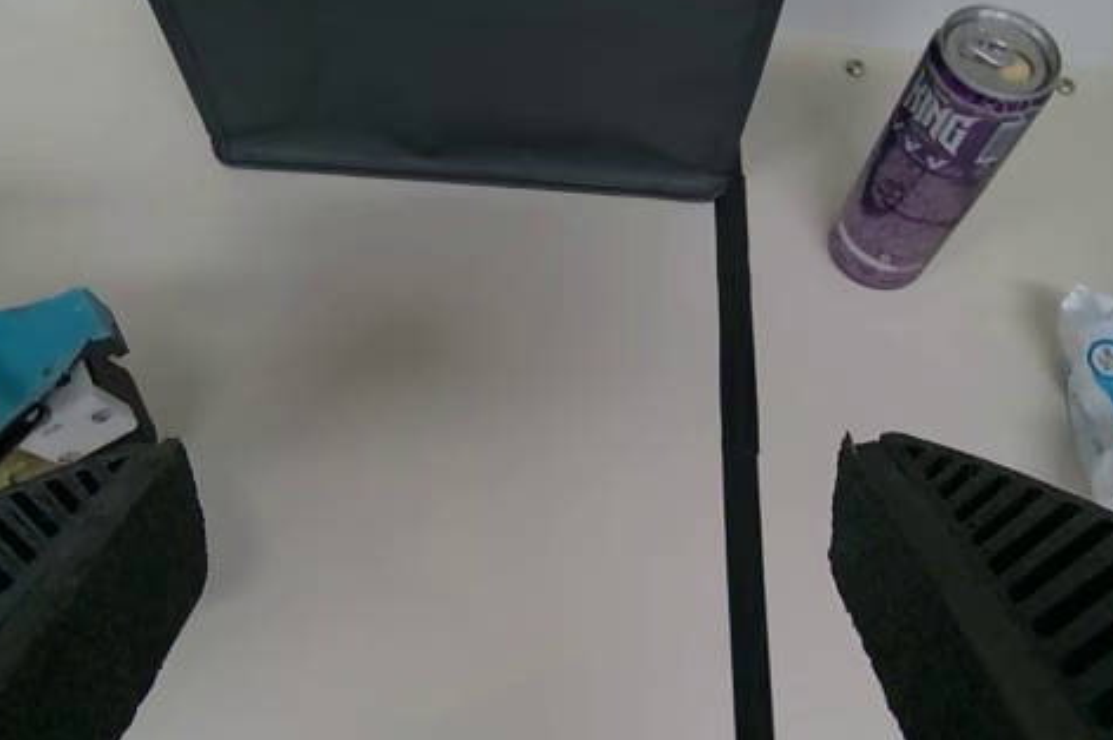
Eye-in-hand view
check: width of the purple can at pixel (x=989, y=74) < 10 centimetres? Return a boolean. True
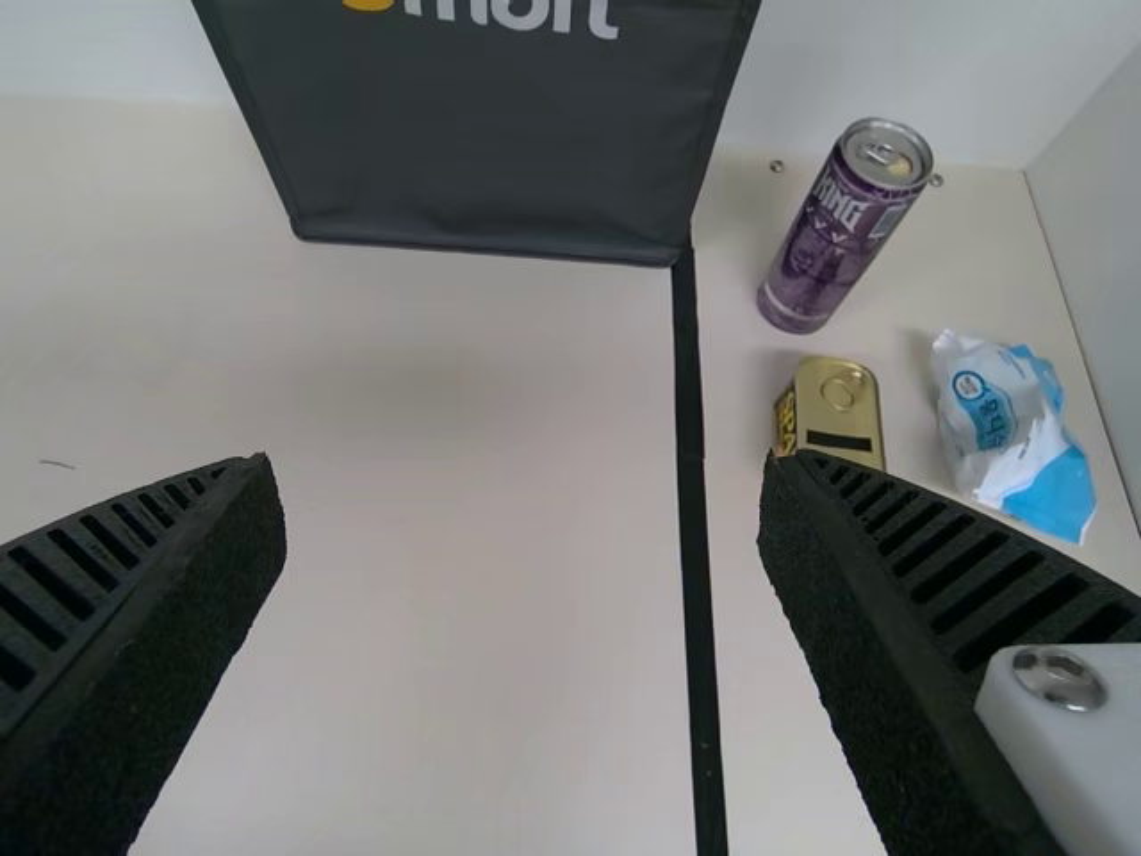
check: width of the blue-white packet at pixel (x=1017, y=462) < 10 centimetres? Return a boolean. True
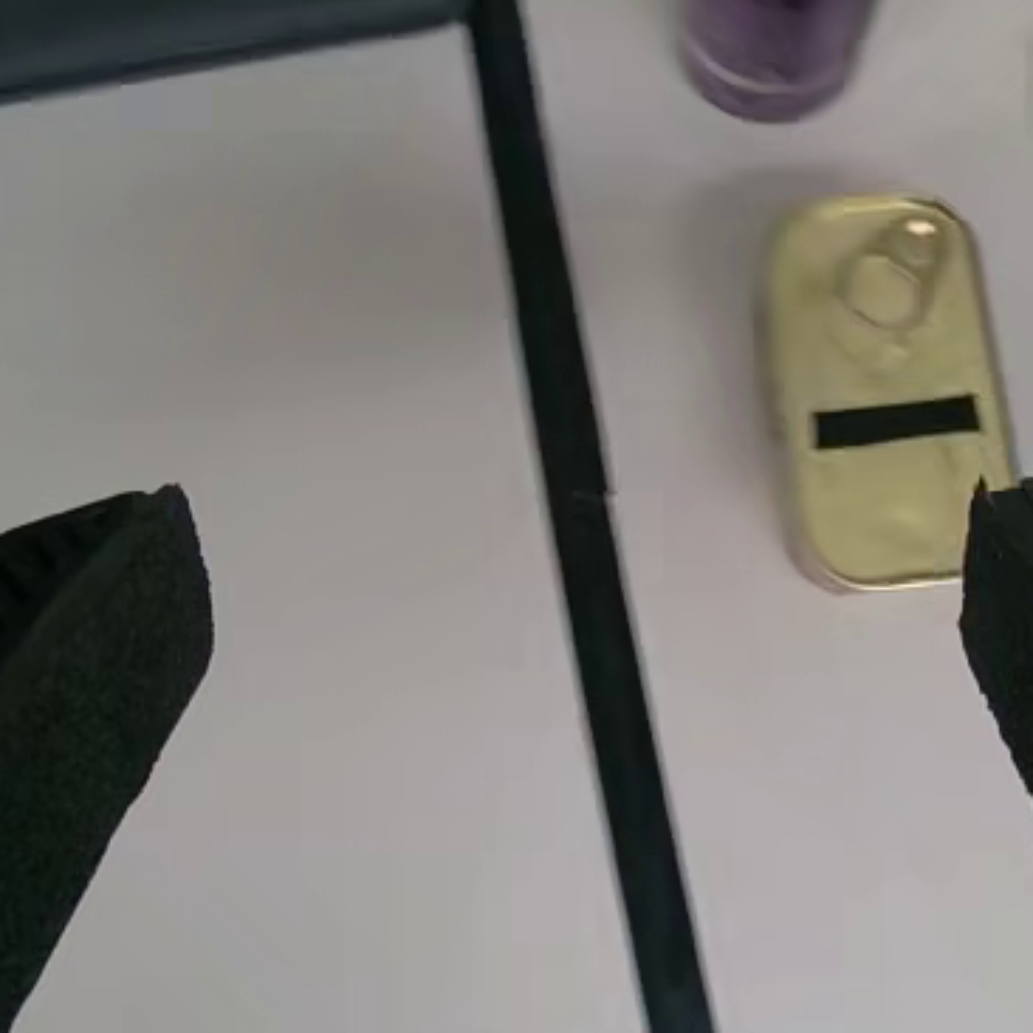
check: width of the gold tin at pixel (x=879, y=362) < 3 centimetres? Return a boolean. False
